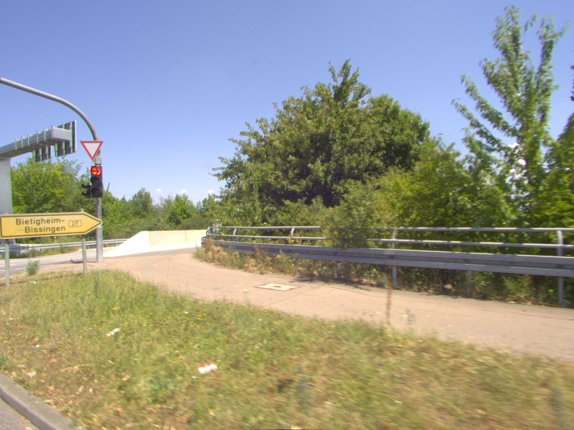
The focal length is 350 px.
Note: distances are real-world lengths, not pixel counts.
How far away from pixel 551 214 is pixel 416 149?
8047 millimetres

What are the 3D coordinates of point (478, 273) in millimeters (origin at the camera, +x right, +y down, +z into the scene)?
(3473, 1030, 6375)

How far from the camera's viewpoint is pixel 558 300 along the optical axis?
5899 mm

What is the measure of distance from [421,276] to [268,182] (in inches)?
258

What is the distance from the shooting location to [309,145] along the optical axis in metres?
11.7

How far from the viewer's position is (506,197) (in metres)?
6.40

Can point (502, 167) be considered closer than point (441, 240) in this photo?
Yes

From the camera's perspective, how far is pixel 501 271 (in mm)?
5936

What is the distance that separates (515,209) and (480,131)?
5.72 feet

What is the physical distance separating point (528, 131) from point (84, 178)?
39.9m

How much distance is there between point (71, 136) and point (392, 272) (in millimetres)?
22915

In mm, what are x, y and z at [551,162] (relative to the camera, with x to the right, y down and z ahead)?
(4443, -854, 5952)

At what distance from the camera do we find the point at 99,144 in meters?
13.3

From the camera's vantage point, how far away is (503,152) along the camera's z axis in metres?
6.89

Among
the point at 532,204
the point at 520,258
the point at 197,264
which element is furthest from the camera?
the point at 197,264

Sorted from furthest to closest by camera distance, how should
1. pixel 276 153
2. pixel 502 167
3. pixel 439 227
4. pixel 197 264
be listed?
pixel 276 153 → pixel 197 264 → pixel 439 227 → pixel 502 167

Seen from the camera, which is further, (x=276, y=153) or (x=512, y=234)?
(x=276, y=153)

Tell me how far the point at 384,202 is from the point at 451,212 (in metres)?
1.38

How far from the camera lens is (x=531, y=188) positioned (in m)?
6.57

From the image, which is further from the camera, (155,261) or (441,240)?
(155,261)

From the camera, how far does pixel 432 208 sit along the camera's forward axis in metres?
8.08

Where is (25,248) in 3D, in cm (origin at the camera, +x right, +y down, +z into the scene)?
(-2006, 247, 2685)

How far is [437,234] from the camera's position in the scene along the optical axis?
25.3ft
